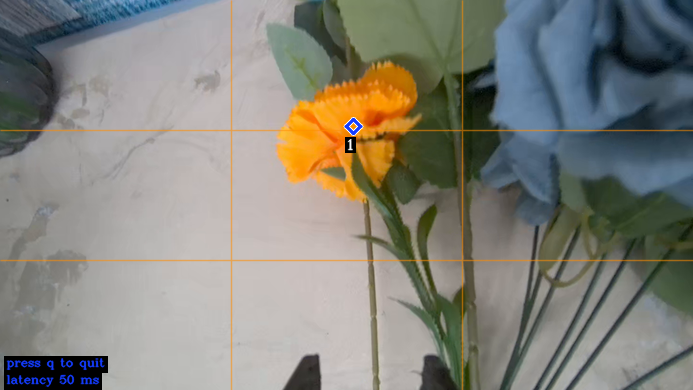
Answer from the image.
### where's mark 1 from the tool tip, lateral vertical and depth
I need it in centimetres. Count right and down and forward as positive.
[-0.5, -5.6, 5.4]

